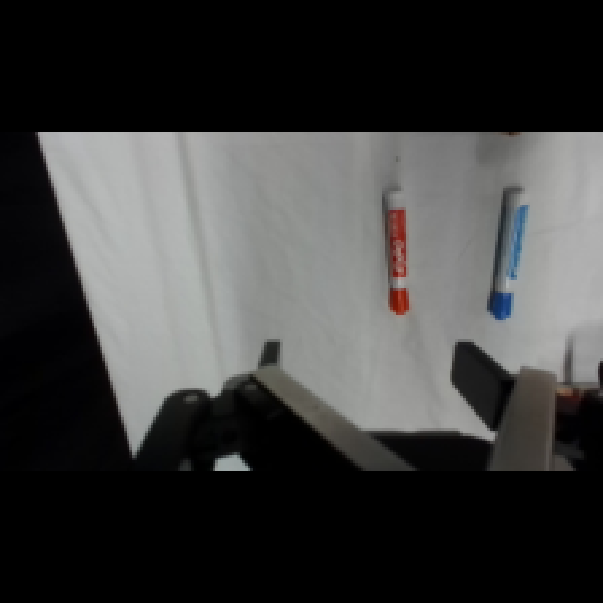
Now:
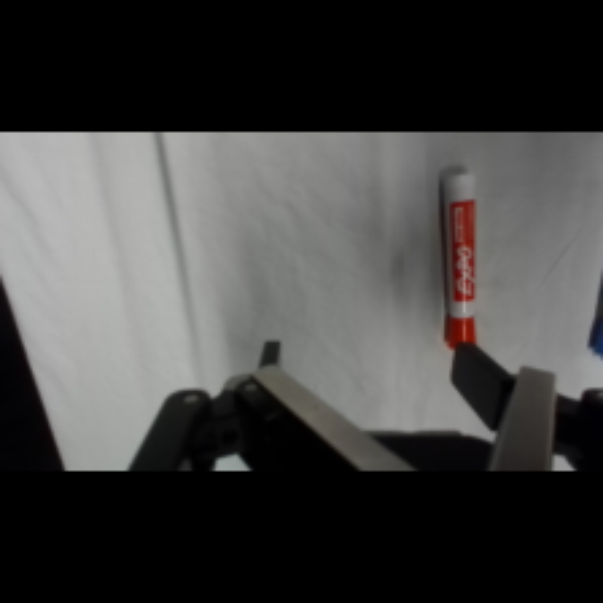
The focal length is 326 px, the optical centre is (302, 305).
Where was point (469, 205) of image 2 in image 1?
[401, 213]
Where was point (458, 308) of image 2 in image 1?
[396, 282]
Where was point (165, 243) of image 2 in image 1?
[193, 236]
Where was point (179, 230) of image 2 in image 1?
[202, 227]
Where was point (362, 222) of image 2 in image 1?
[330, 222]
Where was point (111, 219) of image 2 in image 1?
[154, 218]
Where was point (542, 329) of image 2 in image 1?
[455, 298]
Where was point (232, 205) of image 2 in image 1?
[240, 210]
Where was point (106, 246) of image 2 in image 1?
[150, 238]
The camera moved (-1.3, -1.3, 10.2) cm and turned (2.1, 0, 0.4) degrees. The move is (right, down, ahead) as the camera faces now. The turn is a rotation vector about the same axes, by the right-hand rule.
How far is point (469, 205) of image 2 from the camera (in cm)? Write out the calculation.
Match in image 1: (401, 213)
Lens distortion: small
Corrected for the turn = (401, 213) rotated by (-2.1, 0, -0.4) degrees = (399, 225)
Parallax in x = 399 - 469 = -70 px
Pixels from centre = 399 - 302 = 97 px
Depth = (focal length · move right - pixels from centre · move ahead) / parallax = (326 · (-1.3) - 97 · 10.2) / (-70) = (-423.8 - 989.4) / (-70) = -1413.2 / (-70) = 20.2 cm
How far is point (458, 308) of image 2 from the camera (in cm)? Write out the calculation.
Match in image 1: (396, 282)
Lens distortion: small
Corrected for the turn = (396, 282) rotated by (-2.1, 0, -0.4) degrees = (396, 293)
Parallax in x = 396 - 458 = -62 px
Pixels from centre = 396 - 302 = 94 px
Depth = (focal length · move right - pixels from centre · move ahead) / parallax = (326 · (-1.3) - 94 · 10.2) / (-62) = (-423.8 - 958.8) / (-62) = -1382.6 / (-62) = 22.3 cm
